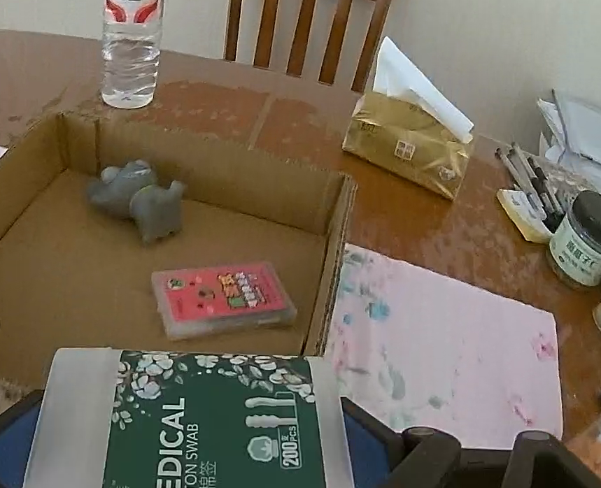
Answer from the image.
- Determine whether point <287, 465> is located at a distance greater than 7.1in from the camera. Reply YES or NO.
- NO
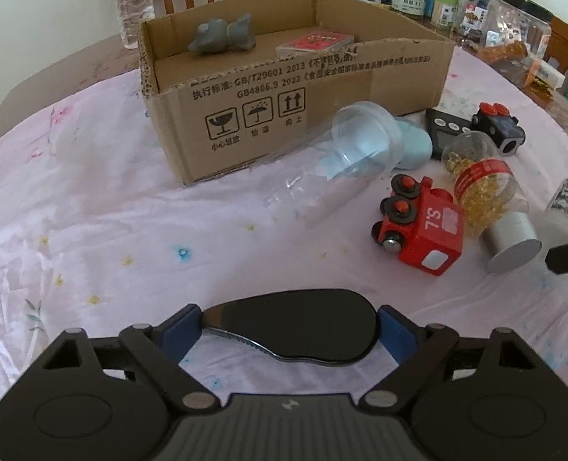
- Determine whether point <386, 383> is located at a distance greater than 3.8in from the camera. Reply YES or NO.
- NO
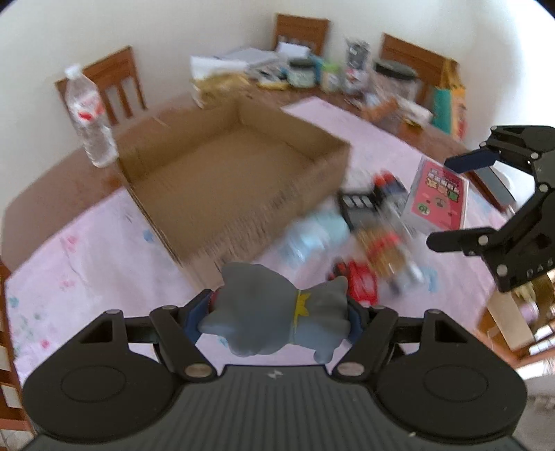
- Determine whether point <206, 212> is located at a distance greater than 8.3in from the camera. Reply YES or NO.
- YES
